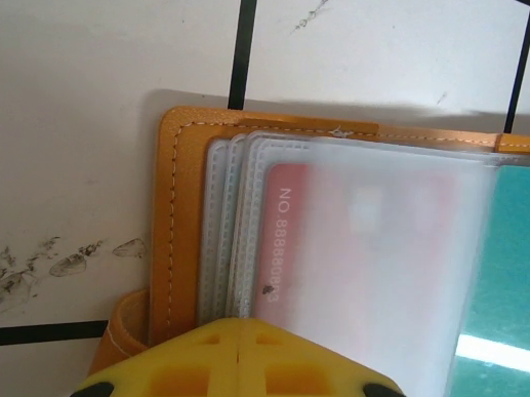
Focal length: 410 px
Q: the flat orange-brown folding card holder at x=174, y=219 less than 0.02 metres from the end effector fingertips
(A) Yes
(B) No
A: B
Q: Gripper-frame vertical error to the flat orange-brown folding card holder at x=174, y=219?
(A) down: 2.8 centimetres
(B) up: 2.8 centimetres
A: B
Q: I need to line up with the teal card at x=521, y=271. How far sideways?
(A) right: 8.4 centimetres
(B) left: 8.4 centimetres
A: A
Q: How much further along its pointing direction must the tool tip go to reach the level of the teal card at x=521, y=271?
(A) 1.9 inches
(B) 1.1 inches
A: B
